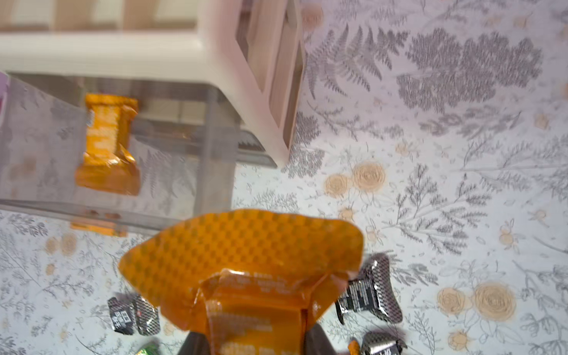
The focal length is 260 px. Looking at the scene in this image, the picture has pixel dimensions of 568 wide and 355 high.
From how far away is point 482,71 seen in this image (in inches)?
14.19

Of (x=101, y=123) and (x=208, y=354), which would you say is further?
(x=101, y=123)

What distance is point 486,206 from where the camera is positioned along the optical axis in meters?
0.332

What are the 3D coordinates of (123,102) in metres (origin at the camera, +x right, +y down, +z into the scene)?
(-0.145, -0.063, 0.222)

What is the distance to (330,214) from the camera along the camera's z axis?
0.355m

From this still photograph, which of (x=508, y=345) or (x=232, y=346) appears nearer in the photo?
(x=232, y=346)

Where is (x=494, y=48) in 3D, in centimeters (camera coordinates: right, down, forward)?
(25.6, -14.6, 36.3)

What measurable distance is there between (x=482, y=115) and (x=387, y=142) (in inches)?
4.28

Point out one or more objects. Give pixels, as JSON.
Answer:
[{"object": "shiny orange crimped cookie packet", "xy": [240, 246]}]

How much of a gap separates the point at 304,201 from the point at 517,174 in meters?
0.244

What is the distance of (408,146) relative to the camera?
0.357 meters

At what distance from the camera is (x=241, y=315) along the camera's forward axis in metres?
0.074

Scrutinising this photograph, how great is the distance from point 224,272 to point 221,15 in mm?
114

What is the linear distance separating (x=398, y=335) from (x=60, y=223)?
0.556m

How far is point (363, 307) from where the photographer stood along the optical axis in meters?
0.312

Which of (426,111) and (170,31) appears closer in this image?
(170,31)

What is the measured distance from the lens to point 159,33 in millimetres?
130

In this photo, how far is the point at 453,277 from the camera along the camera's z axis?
322mm
